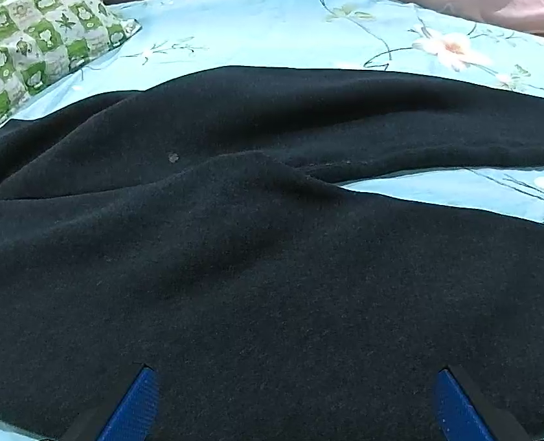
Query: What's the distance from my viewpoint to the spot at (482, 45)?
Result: approximately 45.8 cm
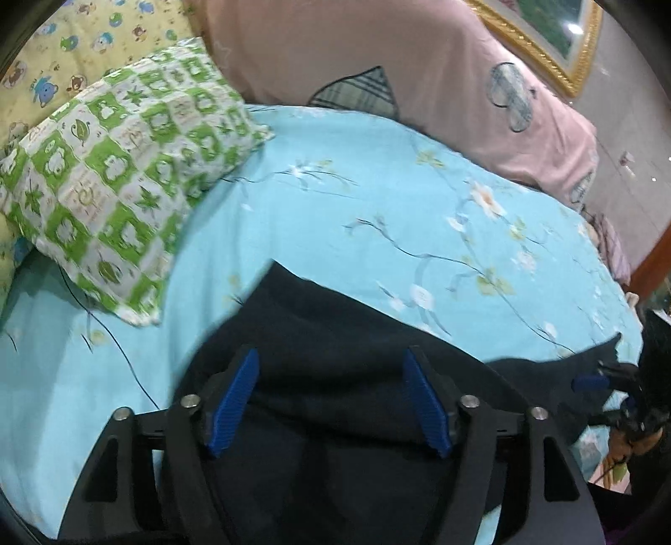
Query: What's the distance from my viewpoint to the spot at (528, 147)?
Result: approximately 47.2 cm
